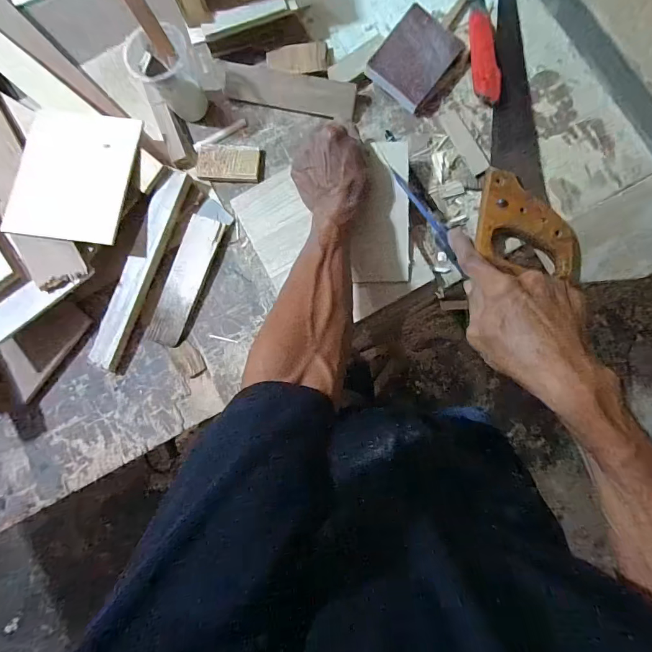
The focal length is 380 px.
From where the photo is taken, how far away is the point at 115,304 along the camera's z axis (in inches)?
18.85

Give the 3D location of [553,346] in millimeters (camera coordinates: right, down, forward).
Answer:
(160, 13, 267)

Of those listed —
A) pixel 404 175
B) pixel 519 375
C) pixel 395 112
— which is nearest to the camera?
pixel 519 375

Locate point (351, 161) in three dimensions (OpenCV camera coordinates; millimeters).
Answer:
(27, -178, 403)

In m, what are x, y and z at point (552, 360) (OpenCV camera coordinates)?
(0.159, 0.023, 0.266)

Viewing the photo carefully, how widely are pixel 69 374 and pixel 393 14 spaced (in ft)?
2.11

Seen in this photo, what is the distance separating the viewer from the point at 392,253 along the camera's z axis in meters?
0.45

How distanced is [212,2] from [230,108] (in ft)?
0.39

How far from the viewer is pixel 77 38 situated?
53.8 centimetres

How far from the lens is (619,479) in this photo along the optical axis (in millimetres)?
256

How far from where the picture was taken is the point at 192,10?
45.2 centimetres

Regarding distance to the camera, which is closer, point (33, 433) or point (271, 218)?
point (271, 218)

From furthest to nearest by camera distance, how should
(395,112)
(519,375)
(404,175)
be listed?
(395,112) → (404,175) → (519,375)

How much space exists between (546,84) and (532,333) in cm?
39.2

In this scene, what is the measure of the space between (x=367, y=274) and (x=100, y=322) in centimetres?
34.1

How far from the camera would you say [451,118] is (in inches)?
18.68

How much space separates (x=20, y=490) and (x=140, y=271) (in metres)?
0.33

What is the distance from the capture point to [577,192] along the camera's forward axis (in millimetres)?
455

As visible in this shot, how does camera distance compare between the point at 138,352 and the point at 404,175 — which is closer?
the point at 404,175

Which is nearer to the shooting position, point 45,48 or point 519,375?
point 519,375

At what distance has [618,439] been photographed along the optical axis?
25.3 cm

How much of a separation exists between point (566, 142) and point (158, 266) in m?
0.54

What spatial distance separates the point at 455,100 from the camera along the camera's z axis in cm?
47.7
